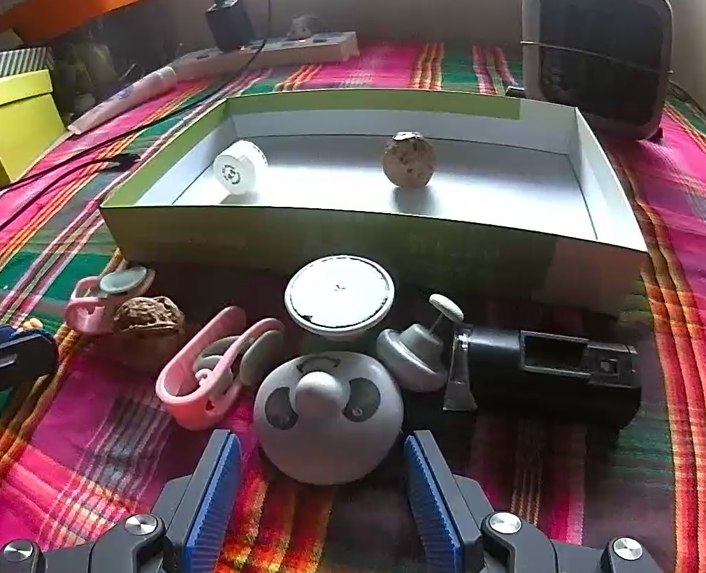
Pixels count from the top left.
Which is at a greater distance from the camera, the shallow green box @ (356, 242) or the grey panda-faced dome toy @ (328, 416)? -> Looks like the shallow green box.
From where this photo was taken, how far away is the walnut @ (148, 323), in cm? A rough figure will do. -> Approximately 14 centimeters.
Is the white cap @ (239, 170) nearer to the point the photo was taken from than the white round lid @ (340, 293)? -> no
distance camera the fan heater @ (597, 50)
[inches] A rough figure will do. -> Close to 9 inches.
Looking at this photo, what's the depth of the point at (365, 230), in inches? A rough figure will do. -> Approximately 6 inches.
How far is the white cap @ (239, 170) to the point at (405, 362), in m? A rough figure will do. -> Close to 0.15 meters.
